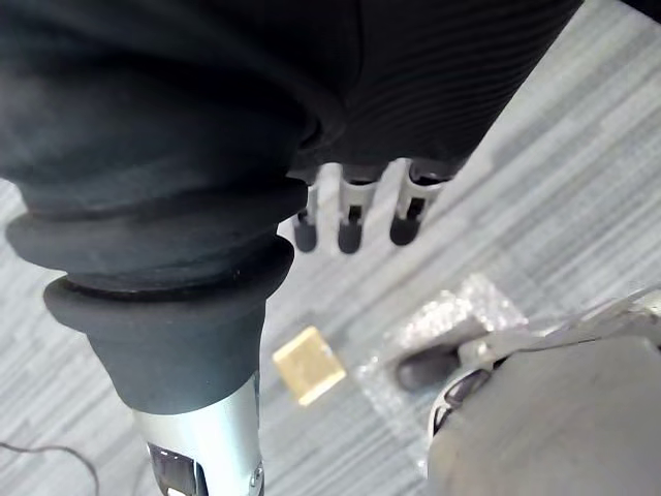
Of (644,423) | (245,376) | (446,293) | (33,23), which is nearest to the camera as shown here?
(33,23)

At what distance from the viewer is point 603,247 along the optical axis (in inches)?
23.52

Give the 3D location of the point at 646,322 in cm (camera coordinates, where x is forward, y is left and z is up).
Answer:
(16.7, -17.6, -3.4)

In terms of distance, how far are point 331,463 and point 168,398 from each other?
2.226 feet

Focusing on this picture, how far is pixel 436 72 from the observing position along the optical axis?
0.168 ft

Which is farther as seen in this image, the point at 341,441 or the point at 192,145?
the point at 341,441

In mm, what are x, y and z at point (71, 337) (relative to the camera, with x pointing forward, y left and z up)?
(723, 584, -179)

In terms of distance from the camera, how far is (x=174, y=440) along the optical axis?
0.213ft

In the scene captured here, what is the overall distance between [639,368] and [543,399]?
0.044 metres

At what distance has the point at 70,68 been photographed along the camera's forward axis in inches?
1.23

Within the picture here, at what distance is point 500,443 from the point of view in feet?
0.518

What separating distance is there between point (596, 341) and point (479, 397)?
92mm

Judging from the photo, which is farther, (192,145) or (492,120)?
(492,120)

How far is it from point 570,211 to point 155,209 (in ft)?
2.520

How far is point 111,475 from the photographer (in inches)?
27.59

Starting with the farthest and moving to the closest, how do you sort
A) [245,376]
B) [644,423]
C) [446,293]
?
[446,293], [644,423], [245,376]

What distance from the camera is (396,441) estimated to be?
610 millimetres

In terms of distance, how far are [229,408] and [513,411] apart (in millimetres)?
171

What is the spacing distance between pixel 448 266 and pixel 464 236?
0.067m

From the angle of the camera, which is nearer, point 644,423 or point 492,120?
point 492,120

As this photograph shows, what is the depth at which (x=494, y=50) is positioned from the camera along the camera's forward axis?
4.8cm

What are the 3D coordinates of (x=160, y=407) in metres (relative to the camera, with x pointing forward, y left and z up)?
(0.062, 0.032, -0.029)

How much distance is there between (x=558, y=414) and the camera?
5.58 inches
